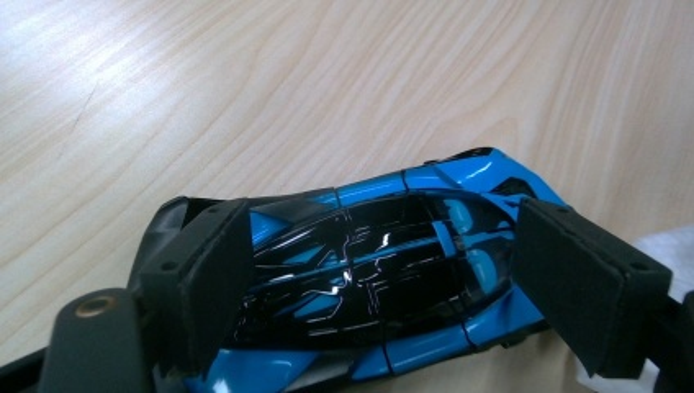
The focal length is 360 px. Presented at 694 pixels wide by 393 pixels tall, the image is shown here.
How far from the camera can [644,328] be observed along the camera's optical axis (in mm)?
63

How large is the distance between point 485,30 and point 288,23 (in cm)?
11.4

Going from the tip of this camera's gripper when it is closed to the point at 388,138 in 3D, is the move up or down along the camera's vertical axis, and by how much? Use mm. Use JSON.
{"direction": "up", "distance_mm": 35}

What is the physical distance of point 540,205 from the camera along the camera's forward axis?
8.7 centimetres

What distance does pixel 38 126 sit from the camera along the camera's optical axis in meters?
0.158

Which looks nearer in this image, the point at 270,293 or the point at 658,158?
the point at 270,293

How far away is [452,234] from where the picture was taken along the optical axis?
0.112m

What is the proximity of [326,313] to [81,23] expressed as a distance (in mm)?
207

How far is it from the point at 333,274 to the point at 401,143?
0.083 metres

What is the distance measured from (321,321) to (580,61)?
204mm

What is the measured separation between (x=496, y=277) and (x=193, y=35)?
18.9 cm

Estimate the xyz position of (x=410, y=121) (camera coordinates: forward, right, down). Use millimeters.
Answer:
(171, 30, -36)

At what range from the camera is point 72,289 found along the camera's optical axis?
127mm

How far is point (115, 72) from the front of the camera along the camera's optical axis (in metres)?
0.175

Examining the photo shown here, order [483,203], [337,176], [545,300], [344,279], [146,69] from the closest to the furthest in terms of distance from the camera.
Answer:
[545,300], [344,279], [483,203], [337,176], [146,69]

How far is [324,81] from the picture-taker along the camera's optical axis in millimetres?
180

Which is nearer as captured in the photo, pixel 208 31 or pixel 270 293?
pixel 270 293

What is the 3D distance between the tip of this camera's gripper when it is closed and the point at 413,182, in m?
0.022

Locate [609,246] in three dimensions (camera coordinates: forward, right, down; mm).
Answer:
(69, 51, 10)

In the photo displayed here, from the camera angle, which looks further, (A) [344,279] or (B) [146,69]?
(B) [146,69]

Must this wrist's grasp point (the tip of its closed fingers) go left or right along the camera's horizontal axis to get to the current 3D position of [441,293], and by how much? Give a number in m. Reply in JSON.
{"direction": "right", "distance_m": 0.018}

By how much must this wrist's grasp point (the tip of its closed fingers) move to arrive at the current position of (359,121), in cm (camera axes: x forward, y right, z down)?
(5.6, -0.4, -4.3)

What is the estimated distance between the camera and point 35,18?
0.620 ft

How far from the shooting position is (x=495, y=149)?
0.135 m

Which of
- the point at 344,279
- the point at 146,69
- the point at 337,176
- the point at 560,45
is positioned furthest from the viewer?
the point at 560,45

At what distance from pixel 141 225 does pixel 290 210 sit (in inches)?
2.66

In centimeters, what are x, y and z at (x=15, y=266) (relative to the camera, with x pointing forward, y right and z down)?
(12.9, -12.1, 2.5)
